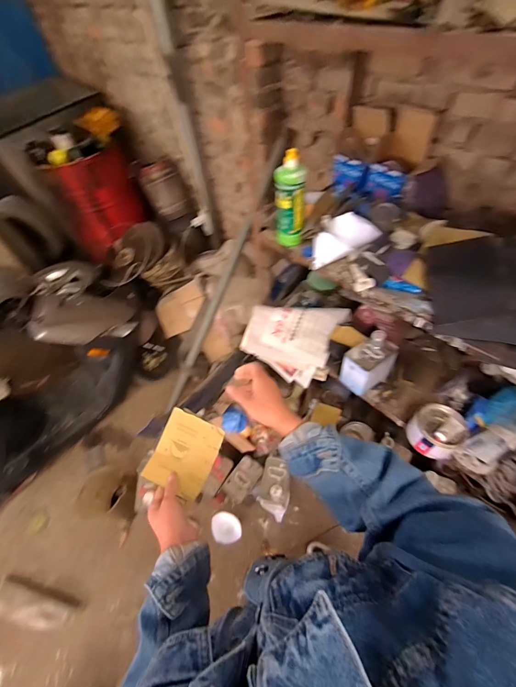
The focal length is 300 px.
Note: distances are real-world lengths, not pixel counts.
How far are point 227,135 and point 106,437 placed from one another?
1656 mm

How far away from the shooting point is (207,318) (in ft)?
4.883

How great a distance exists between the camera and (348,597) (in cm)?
24.8

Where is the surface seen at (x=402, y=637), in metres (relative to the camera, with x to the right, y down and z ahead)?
(0.093, 0.190, 0.196)

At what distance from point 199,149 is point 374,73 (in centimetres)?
106.8

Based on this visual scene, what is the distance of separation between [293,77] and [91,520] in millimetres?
2070

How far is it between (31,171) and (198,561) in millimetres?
2631

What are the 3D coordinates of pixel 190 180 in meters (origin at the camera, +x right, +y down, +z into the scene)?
(-0.430, -1.036, 1.930)

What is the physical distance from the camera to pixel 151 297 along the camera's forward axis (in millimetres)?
2240

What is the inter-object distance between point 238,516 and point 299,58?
1849 mm

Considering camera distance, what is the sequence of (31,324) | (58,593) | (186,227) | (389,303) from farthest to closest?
(186,227) > (58,593) > (31,324) > (389,303)

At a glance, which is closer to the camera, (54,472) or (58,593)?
(58,593)

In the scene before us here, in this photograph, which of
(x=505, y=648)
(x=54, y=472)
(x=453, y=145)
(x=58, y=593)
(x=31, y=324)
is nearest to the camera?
(x=505, y=648)

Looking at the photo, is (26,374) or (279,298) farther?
(26,374)

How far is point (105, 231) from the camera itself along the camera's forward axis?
2.215 metres

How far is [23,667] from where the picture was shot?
45.74 inches

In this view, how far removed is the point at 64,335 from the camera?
120.2 cm

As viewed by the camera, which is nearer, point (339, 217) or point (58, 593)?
point (339, 217)

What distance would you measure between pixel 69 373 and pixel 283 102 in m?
1.682

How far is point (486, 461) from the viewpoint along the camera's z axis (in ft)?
3.069

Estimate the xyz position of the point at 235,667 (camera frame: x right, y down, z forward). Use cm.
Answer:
(-1.7, 24.7, 23.1)

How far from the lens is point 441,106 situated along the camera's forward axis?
878 mm

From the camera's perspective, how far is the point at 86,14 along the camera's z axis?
1834mm
